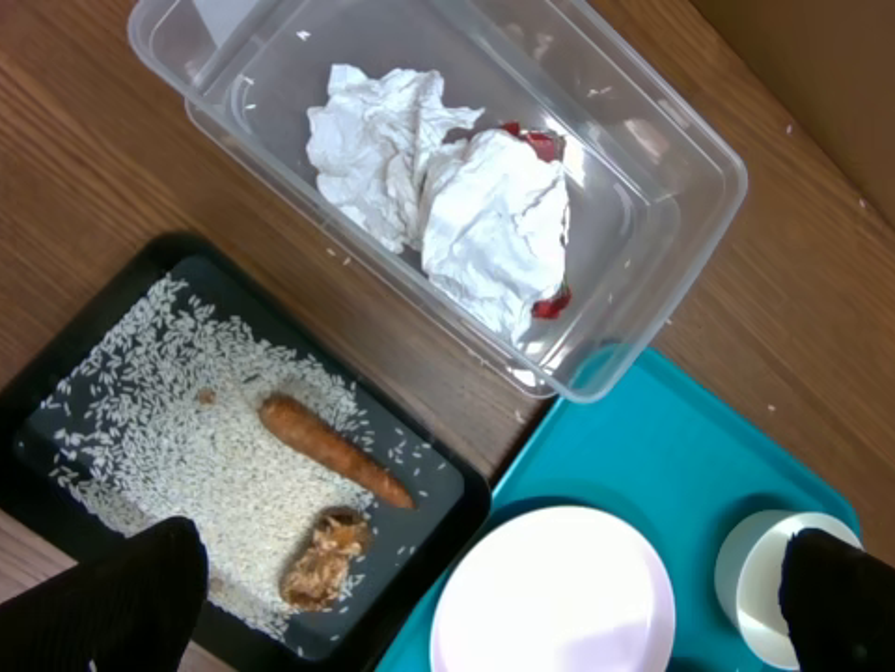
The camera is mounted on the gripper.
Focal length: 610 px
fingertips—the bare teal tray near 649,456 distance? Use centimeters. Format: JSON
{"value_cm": 40.0}

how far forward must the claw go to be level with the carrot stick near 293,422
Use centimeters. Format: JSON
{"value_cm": 25.0}

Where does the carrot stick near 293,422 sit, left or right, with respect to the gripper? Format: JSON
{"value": "left"}

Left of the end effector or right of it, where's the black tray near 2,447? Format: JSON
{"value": "left"}

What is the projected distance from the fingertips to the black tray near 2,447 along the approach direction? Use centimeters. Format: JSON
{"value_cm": 22.5}

